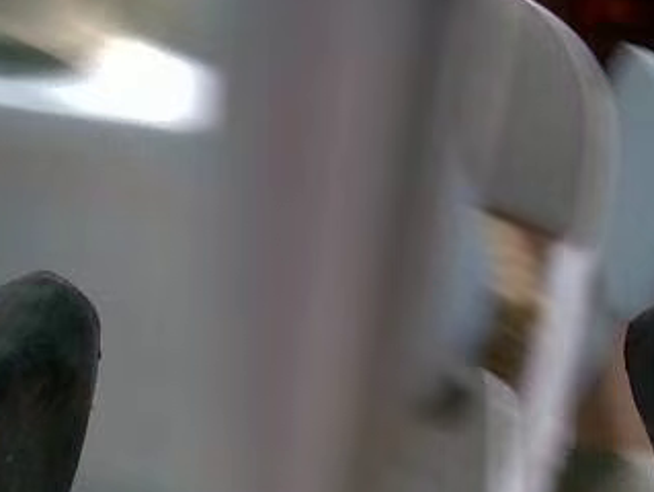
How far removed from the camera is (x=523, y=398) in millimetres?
682

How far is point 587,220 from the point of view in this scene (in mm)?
659

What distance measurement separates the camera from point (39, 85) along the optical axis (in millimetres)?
181

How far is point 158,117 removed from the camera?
0.18 meters

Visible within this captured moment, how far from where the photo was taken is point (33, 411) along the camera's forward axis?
0.08 meters

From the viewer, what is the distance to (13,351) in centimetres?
7.7

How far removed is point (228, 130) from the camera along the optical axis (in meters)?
0.18

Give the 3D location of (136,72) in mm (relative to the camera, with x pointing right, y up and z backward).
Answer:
(-41, 37, -179)

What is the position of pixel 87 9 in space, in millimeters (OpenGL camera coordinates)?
(-50, 49, -173)

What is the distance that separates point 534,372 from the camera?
668mm

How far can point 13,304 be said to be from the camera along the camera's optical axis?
0.09 meters
